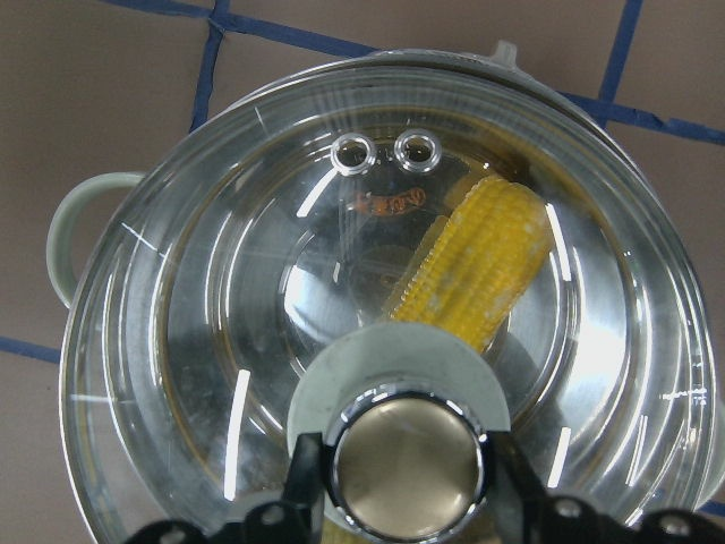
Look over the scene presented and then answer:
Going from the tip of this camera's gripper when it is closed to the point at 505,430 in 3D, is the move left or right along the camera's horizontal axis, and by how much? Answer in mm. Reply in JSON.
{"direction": "right", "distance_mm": 32}

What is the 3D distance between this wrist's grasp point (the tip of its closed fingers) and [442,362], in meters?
0.033

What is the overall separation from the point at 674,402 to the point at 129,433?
0.215 m

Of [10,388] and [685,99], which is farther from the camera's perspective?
[10,388]

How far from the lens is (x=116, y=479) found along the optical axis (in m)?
0.198

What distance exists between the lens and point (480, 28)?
12.33 inches

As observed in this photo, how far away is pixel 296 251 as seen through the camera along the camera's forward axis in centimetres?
26.4

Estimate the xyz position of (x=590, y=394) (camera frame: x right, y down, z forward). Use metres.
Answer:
(0.101, 0.058, 0.238)

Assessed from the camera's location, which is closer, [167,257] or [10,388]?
[167,257]

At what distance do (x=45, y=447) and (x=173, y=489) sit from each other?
211 millimetres

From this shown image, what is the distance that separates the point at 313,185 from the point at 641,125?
21.3 centimetres

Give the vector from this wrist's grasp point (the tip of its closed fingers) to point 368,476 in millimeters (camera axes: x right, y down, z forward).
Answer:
(-11, -5, -20)

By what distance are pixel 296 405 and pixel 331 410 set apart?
0.013 meters

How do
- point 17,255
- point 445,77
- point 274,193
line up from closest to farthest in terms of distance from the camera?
point 445,77
point 274,193
point 17,255

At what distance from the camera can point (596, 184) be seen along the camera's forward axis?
200 mm

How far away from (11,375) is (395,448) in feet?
1.108

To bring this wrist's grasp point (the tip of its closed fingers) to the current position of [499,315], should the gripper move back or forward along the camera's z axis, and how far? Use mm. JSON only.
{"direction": "forward", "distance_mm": 89}

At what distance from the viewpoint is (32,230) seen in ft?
1.127

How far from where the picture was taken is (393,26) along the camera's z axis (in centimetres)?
31.5

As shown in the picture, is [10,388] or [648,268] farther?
[10,388]

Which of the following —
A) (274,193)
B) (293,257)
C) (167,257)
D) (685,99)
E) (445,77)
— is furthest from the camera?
(685,99)

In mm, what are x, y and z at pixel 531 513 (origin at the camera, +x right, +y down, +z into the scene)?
(35, 53, 113)

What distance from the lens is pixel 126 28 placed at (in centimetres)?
32.0

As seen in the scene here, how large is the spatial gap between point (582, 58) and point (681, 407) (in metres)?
0.213

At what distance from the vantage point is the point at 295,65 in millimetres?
319

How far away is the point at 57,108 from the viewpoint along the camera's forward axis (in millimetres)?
330

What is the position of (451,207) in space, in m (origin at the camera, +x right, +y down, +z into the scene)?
(0.040, -0.029, 0.253)
